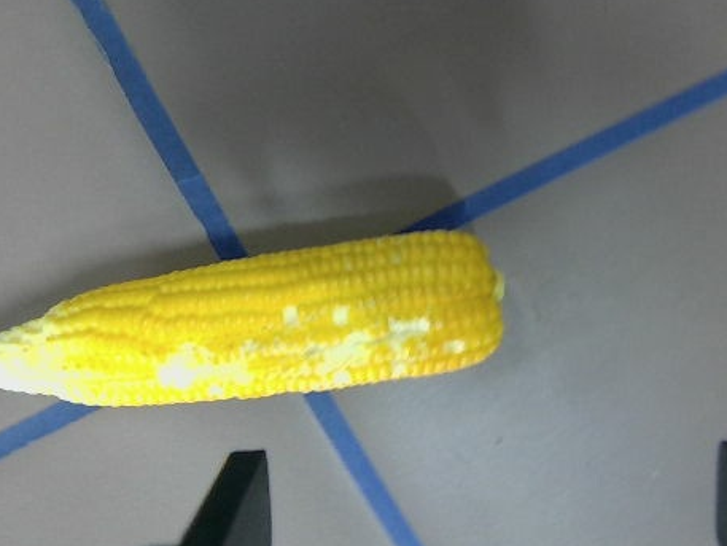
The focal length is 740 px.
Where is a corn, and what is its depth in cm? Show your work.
Location: (360, 312)
Opposite edges: (226, 261), (246, 396)
Span in pixels = sqrt((246 - 226)^2 + (396 - 261)^2) = 136 px
Real span: about 4.7 cm
Depth = focal length * real span / span in pixels = 740 * 4.7 / 136 = 25.6 cm
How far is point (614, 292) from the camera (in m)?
0.308
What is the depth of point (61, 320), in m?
0.249
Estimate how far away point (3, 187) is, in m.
0.267
